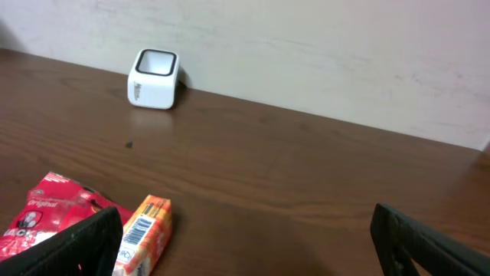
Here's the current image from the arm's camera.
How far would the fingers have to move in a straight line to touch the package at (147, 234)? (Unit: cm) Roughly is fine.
~15 cm

